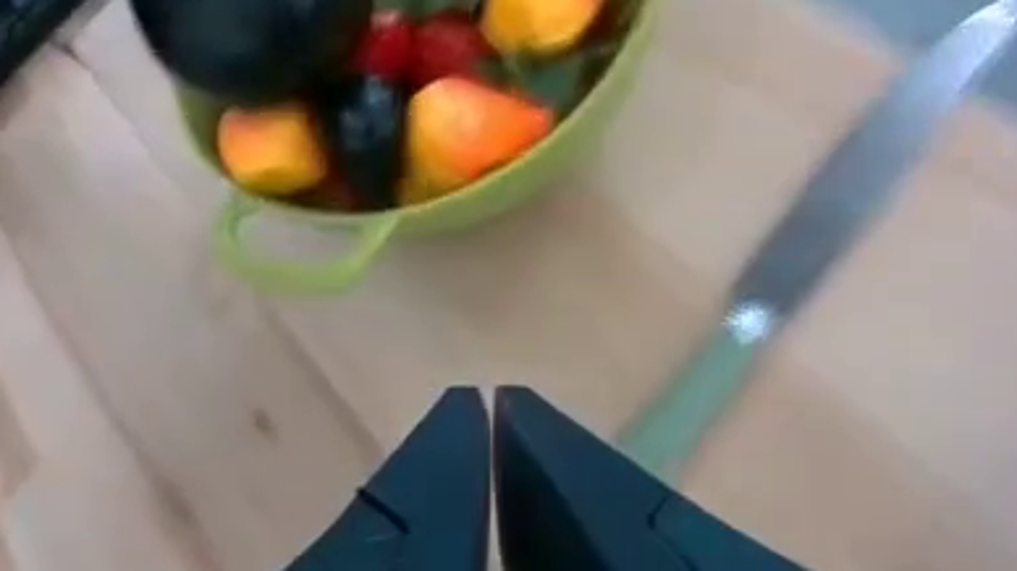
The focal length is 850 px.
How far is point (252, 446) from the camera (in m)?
0.456
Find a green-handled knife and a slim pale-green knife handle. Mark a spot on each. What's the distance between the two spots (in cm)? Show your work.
Green-handled knife: at (879, 153), depth ~ 23.9 cm
Slim pale-green knife handle: at (664, 436), depth ~ 23.3 cm
Difference across the image ~ 10.1 cm
Depth difference = 23.9 - 23.3 = 0.6 cm
Distance = sqrt(difference across the image**2 + depth difference**2) = sqrt(10.1**2 + 0.6**2) = 10.1 cm
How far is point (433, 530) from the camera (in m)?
0.069
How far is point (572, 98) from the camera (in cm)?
21.4
